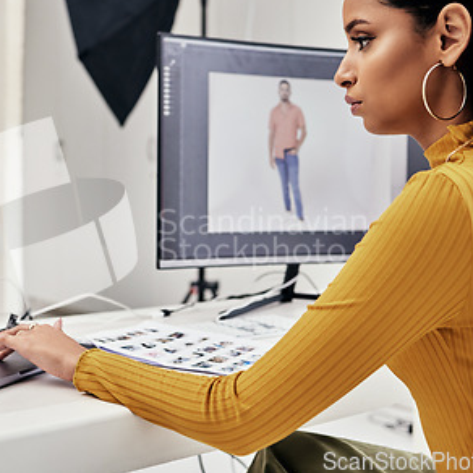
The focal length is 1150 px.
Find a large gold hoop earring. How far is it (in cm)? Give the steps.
Pixel: (428, 99)
Edge pixels: (438, 62), (449, 120)
Size in pixels = √((449 - 438)² + (120 - 62)²) = 59 px
Physical size ≈ 6.0 cm
Depth = focal length · physical size / size in pixels = 1150 · 6.0 / 59 = 116.9 cm
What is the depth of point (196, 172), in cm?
168.1
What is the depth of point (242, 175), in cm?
172.3
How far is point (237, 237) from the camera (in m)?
1.707
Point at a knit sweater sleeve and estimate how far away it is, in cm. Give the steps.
Pixel: (324, 337)
Edge pixels: (162, 425), (470, 240)
Size in pixels = √((470 - 162)² + (425 - 240)²) = 359 px
Physical size ≈ 34.4 cm
Depth = focal length · physical size / size in pixels = 1150 · 34.4 / 359 = 110.2 cm
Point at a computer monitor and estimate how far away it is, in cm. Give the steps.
Pixel: (255, 174)
Edge pixels: (161, 86), (368, 225)
Size in pixels = √((368 - 161)² + (225 - 86)²) = 249 px
Physical size ≈ 37.7 cm
Depth = focal length · physical size / size in pixels = 1150 · 37.7 / 249 = 174.1 cm
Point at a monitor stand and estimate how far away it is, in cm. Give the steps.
Pixel: (272, 298)
Edge pixels: (219, 318), (295, 284)
Size in pixels = √((295 - 219)² + (318 - 284)²) = 83 px
Physical size ≈ 13.4 cm
Depth = focal length · physical size / size in pixels = 1150 · 13.4 / 83 = 185.7 cm
